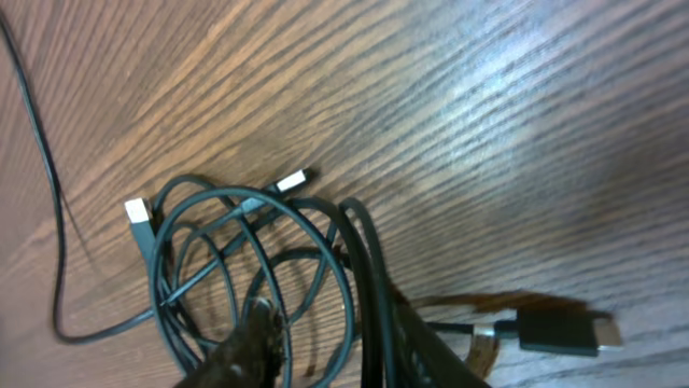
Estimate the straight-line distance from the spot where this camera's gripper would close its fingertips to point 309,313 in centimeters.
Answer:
7.7

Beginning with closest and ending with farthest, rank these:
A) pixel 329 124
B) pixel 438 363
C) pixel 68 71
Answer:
pixel 438 363, pixel 329 124, pixel 68 71

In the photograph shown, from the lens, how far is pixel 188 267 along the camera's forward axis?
0.681 feet

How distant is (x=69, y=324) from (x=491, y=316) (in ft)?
1.192

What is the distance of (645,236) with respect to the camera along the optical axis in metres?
0.098

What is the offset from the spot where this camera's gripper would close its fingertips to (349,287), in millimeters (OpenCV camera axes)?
(3, 3, 45)

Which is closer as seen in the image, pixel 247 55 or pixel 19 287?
pixel 247 55

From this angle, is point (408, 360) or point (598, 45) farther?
point (598, 45)

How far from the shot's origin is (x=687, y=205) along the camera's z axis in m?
0.093

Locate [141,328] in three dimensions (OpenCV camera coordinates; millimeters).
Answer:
(-144, 98, 250)

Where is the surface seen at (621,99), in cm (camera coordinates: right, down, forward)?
(7.7, -2.5, 9.5)

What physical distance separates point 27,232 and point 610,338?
1.414ft

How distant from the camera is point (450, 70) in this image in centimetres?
11.5

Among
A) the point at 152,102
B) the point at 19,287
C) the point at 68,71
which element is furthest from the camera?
the point at 19,287

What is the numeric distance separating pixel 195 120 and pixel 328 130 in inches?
3.18

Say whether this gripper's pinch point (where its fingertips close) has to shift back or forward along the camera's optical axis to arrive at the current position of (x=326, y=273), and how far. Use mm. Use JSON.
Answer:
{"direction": "forward", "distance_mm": 62}

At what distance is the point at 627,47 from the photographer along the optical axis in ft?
0.303

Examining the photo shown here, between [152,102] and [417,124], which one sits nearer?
[417,124]

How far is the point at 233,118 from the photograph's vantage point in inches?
6.56

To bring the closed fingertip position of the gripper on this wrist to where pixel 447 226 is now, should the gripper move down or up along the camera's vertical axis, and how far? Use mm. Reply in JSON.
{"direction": "up", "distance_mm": 22}

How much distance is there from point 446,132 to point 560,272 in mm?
58

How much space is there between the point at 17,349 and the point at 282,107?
0.479 m

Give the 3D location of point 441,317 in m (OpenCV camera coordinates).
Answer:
(0.038, 0.048, 0.134)

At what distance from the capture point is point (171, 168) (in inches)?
7.78

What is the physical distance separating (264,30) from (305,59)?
2.5cm

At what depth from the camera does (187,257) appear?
20.6 cm

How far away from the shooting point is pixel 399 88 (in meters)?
0.125
